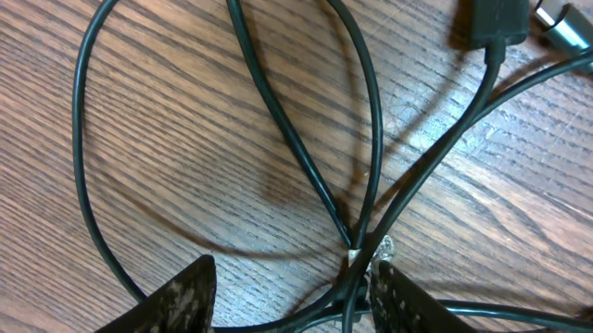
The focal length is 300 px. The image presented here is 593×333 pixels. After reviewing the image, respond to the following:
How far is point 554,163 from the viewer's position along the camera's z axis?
4.27 inches

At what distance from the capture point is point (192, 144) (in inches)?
4.88

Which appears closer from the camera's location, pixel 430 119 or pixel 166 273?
pixel 430 119

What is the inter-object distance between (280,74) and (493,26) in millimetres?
72

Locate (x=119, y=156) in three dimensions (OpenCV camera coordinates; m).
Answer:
(-0.077, -0.004, 0.129)

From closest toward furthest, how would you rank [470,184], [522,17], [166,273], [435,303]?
[435,303], [522,17], [470,184], [166,273]

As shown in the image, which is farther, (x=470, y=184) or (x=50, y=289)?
(x=50, y=289)

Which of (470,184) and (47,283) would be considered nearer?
(470,184)

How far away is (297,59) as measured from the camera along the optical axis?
11.3 centimetres

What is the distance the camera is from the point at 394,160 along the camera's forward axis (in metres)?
0.115

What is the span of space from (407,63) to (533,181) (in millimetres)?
64

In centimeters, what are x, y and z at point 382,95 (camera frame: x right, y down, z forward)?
(3.1, -2.6, 11.2)

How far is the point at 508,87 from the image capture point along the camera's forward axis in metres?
0.106

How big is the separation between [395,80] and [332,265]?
0.077m

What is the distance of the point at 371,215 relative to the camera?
0.120 metres

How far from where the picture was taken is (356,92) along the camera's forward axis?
11.3 centimetres

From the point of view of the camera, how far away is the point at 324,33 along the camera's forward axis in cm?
11.0

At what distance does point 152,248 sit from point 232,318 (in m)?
0.048

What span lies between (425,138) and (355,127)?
0.026 m

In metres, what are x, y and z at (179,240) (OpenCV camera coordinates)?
(-0.052, 0.032, 0.133)

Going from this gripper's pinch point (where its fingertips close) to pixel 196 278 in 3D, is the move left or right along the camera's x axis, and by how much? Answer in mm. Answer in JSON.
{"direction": "left", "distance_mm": 25}

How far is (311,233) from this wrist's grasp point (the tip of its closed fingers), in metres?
0.031

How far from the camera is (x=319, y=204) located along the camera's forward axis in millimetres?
122

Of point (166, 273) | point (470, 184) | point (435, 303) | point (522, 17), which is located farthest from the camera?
point (166, 273)

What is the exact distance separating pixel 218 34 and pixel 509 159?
11.9 cm

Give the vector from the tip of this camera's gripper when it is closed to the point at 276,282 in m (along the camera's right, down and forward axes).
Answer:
(-0.008, 0.017, 0.035)

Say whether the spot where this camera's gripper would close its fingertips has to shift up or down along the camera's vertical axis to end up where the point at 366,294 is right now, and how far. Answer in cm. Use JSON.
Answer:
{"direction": "down", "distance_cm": 1.9}
